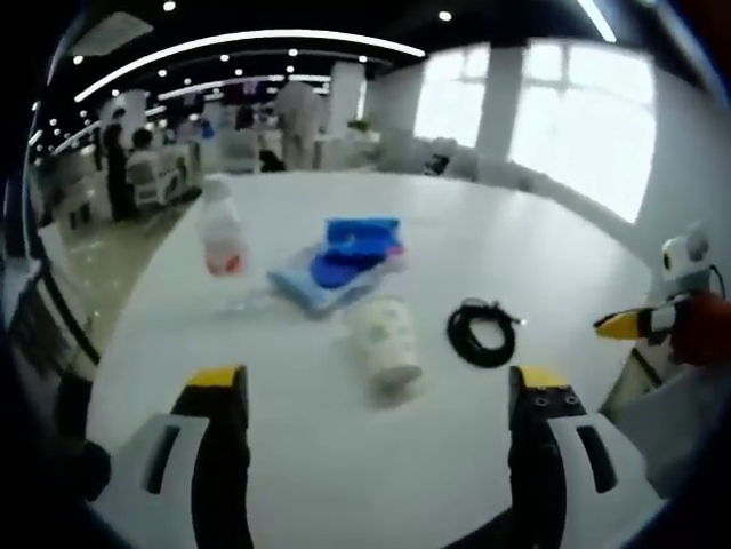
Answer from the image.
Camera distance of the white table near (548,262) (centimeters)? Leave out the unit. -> 55.2
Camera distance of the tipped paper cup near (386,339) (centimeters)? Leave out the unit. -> 21.9
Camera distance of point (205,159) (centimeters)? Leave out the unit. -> 263.0
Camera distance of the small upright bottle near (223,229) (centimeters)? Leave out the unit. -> 22.2
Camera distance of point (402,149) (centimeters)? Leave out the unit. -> 225.5
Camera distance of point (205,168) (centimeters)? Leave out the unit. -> 271.3
